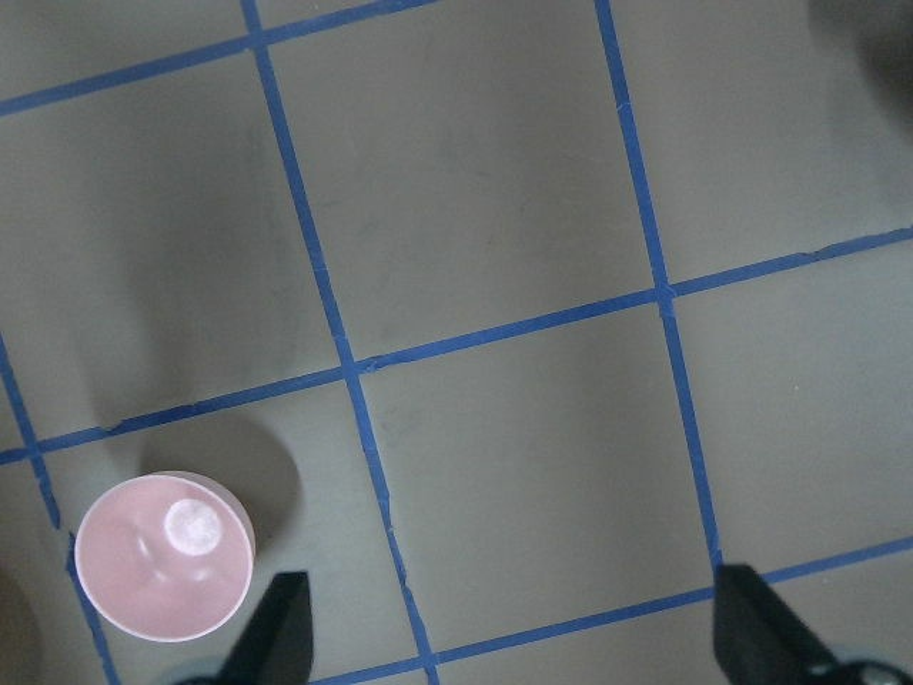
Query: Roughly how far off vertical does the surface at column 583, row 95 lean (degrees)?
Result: 90
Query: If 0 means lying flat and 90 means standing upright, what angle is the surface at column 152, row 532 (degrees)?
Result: 4
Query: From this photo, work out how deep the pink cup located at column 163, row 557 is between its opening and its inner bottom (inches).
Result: 2
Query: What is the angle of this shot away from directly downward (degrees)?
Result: 8
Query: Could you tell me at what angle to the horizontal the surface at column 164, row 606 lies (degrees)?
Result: 76
